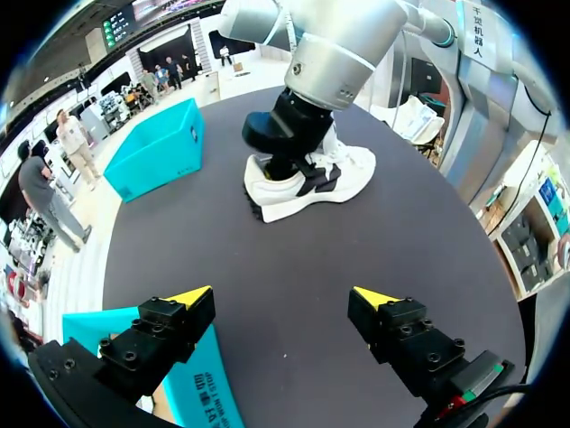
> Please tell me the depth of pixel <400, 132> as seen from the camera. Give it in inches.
The depth is 49 inches.
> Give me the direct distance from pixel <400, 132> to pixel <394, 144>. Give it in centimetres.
Looks like 108 centimetres.
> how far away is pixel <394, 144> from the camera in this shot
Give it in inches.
19 inches, roughly.
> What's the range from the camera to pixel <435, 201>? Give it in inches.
The depth is 14 inches.
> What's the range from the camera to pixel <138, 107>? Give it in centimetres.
The camera is 414 centimetres from pixel <138, 107>.
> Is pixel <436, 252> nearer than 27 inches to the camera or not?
Yes
